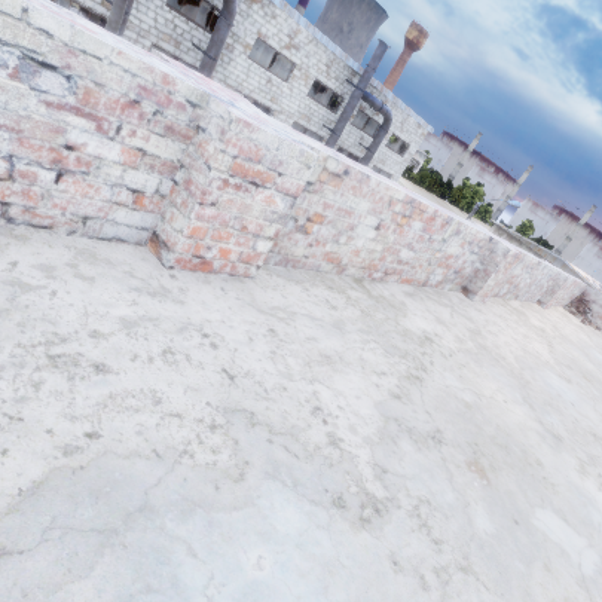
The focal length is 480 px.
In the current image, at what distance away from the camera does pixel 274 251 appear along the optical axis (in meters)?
3.25

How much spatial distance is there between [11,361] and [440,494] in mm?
1653

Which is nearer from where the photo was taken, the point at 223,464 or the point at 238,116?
the point at 223,464

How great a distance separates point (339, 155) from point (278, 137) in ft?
3.39

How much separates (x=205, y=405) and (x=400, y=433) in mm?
997

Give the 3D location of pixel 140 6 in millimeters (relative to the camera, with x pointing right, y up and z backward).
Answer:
(-5990, 11259, -21200)

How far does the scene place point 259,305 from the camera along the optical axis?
2686 mm

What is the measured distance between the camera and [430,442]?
2305 millimetres

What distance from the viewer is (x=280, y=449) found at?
5.66ft

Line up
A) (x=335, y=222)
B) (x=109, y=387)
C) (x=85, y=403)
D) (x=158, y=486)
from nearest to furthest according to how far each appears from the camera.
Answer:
(x=158, y=486), (x=85, y=403), (x=109, y=387), (x=335, y=222)

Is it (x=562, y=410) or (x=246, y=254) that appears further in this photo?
(x=562, y=410)

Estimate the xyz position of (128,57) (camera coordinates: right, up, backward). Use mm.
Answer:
(-627, 901, -2038)

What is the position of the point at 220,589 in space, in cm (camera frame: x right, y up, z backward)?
(-20, -73, -116)

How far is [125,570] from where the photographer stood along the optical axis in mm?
1109

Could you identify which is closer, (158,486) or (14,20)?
(158,486)

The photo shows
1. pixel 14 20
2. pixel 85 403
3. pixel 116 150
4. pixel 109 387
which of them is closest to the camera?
pixel 85 403

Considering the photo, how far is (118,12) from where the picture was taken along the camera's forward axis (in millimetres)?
12435

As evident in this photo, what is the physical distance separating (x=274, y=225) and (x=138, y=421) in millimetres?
1520

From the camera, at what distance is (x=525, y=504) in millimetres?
2227

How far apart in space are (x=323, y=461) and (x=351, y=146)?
1324 inches

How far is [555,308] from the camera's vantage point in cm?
1082

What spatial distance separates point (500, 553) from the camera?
5.85 ft

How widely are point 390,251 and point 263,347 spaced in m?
2.24
